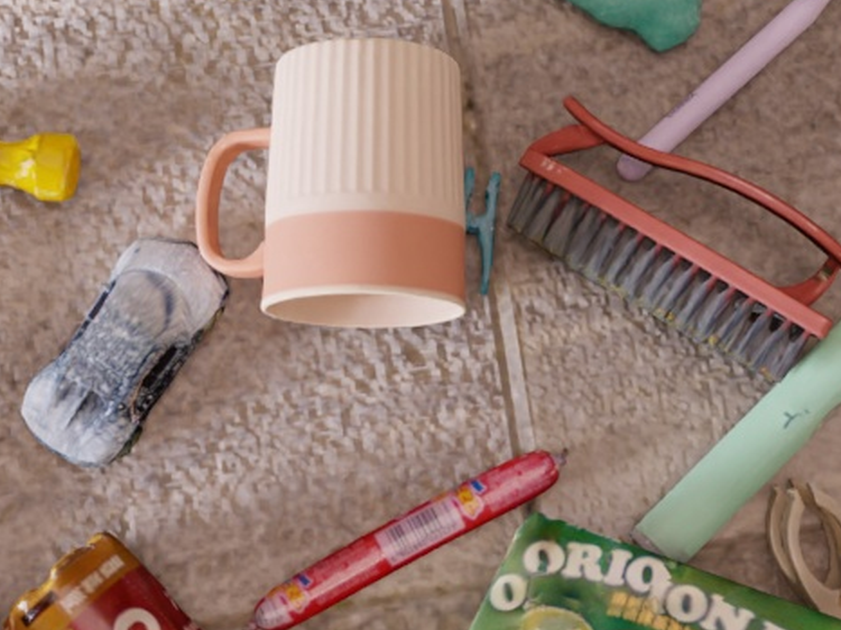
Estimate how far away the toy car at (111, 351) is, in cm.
69.5
